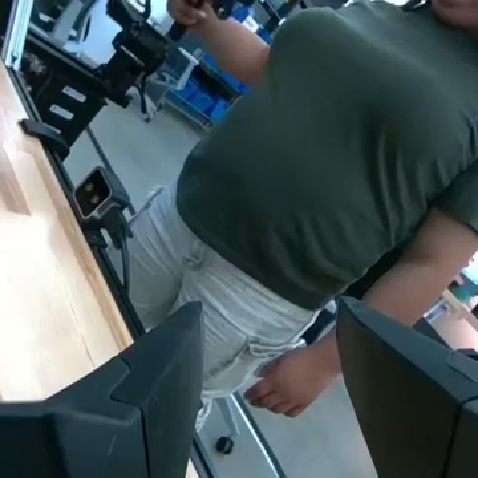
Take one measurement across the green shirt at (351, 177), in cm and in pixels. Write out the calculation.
Physical size ≈ 42.0 cm
Endpoints: (271, 290), (458, 30)
Size in the image = sqrt((458 - 271)^2 + (290 - 30)^2) = 320 px
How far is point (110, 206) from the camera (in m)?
0.404
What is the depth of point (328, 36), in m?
0.541
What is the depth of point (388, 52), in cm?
52.2
